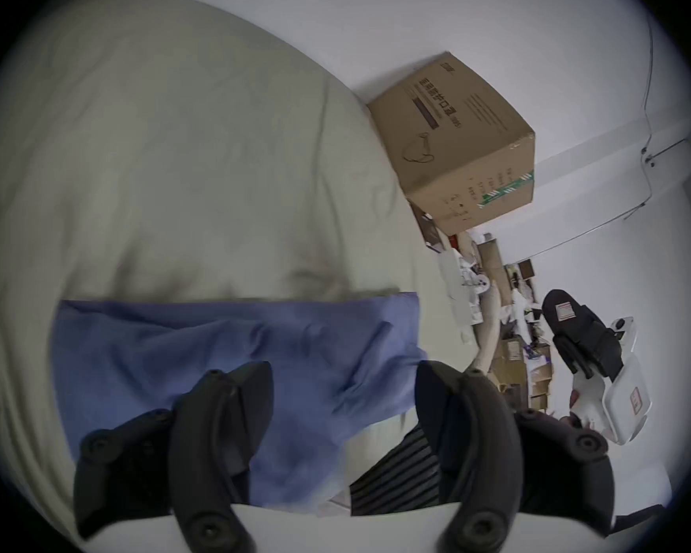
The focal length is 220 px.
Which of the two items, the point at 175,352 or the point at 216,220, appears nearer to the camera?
the point at 175,352

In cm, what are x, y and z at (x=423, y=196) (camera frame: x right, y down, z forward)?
(27.1, -27.6, 71.6)

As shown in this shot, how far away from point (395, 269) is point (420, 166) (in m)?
0.454

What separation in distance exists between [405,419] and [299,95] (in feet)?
2.286

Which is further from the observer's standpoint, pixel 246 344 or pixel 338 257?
pixel 338 257

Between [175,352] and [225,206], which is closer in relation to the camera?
[175,352]

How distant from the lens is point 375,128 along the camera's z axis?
2.581ft

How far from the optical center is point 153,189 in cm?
14.2

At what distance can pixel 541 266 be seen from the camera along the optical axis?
217.4cm

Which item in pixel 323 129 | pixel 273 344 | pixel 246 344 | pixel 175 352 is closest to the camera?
pixel 175 352

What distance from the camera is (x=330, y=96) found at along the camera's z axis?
21.72 inches

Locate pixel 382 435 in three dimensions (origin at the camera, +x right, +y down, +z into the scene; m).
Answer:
(0.055, 0.236, 0.275)

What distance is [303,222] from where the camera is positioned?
0.282 metres

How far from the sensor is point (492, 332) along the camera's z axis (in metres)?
0.880

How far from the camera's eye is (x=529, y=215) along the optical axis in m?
2.040

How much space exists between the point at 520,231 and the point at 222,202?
3124 millimetres

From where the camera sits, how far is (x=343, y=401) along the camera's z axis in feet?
0.721

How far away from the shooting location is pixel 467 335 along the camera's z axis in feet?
2.414

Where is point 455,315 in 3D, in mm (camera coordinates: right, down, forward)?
(375, 134, 705)

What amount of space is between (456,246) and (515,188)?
0.449 metres

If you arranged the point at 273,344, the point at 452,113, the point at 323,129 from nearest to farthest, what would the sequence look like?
the point at 273,344
the point at 323,129
the point at 452,113

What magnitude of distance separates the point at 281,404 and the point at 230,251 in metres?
0.148

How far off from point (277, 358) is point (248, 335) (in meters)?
0.035
